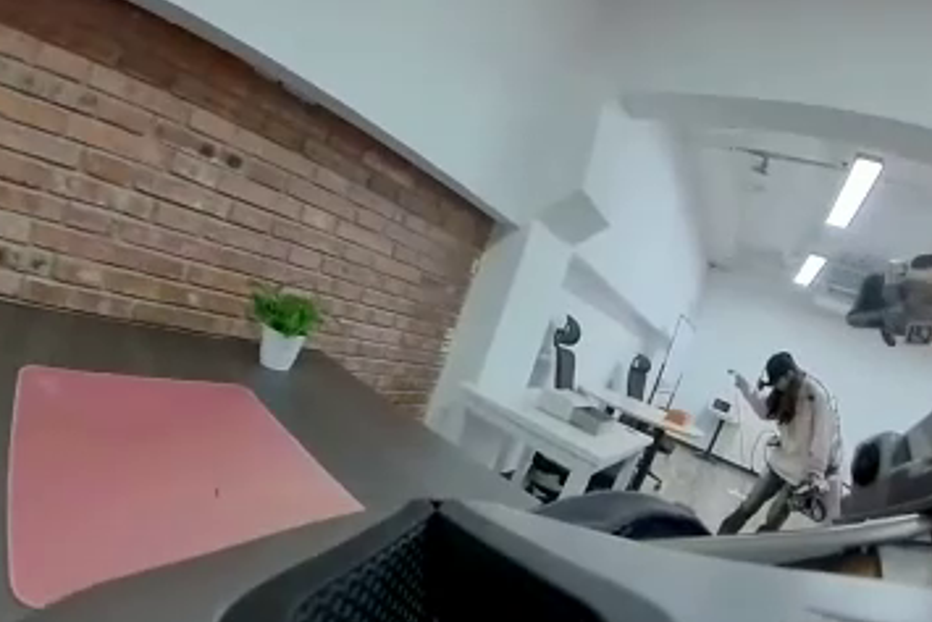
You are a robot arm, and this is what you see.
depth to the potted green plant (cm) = 91.6
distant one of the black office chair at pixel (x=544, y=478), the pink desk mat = black office chair
